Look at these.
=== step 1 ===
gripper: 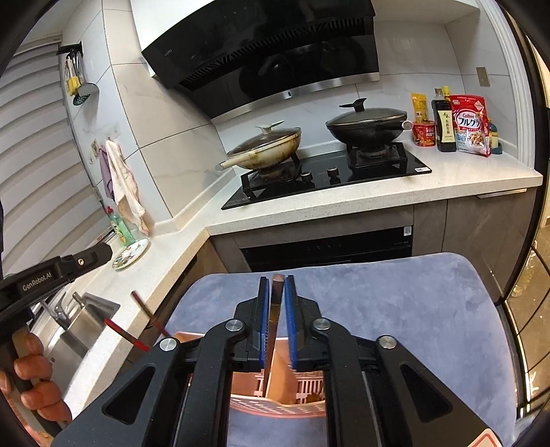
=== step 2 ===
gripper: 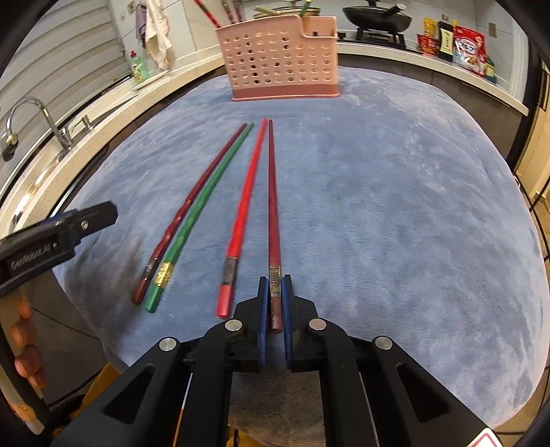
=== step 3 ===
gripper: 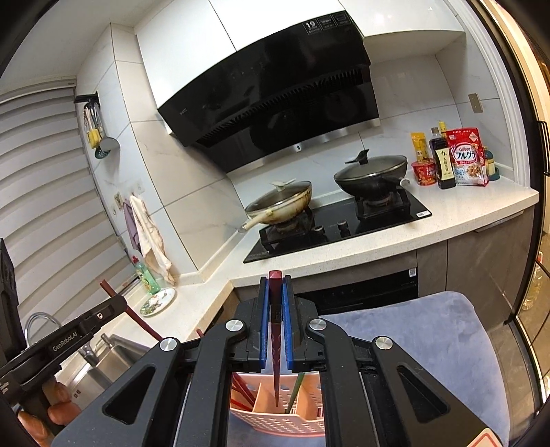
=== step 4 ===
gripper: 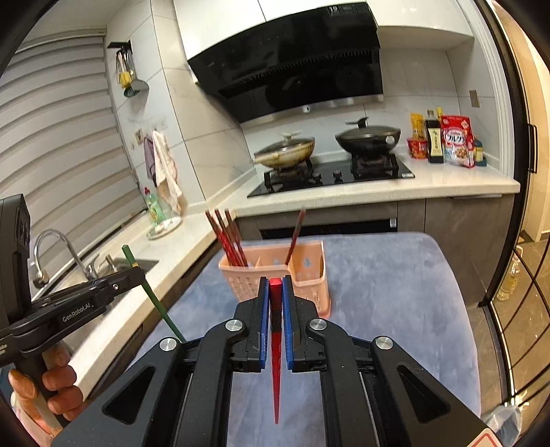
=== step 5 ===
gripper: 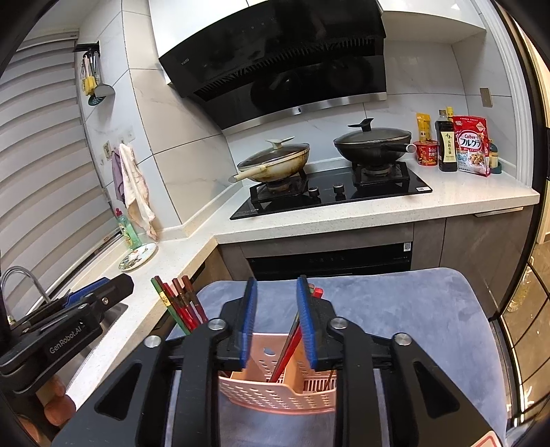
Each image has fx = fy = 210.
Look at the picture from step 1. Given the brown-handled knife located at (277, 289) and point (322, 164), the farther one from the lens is point (322, 164).
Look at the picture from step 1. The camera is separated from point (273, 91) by 84.8 cm.
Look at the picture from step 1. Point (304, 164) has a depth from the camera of 92.9 cm.
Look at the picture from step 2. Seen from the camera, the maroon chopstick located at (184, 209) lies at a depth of 17.2 cm.
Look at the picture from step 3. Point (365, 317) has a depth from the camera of 45.1 cm.
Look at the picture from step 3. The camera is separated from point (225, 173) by 118.4 cm.
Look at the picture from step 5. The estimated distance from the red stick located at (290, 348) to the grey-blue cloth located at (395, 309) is 26.5 cm.
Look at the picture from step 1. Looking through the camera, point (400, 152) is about 63.8 cm away.
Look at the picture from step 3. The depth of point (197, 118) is 78.8 cm.
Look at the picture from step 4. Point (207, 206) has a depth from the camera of 97.1 cm.
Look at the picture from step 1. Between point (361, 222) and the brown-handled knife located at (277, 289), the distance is 53.1 cm.
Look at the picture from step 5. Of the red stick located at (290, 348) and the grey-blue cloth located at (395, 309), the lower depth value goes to the red stick.
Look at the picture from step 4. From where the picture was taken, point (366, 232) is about 80.3 cm away.
